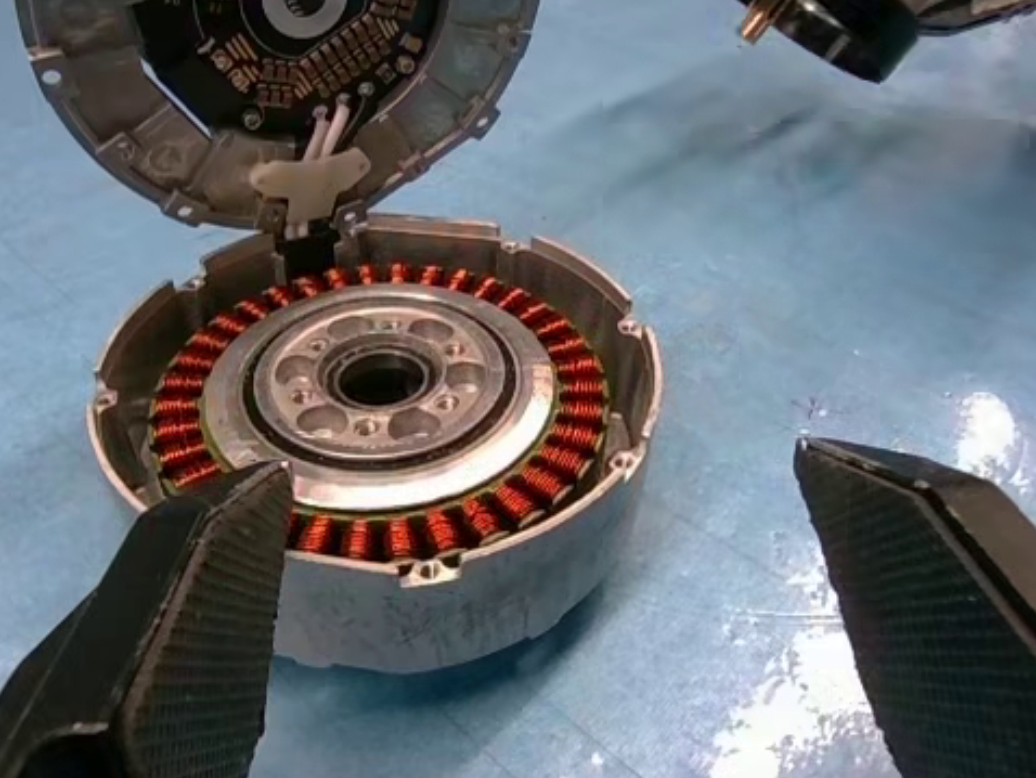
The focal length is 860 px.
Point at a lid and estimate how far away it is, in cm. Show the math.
Pixel: (274, 22)
Edge pixels: (24, 35), (527, 35)
Size in pixels = 527 − 24 = 503 px
Actual size ≈ 8.6 cm
Distance from the camera = focal length × actual size / size in pixels = 860 × 8.6 / 503 = 14.7 cm
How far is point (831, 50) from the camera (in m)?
0.24
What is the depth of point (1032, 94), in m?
0.31
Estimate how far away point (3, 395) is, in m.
0.18
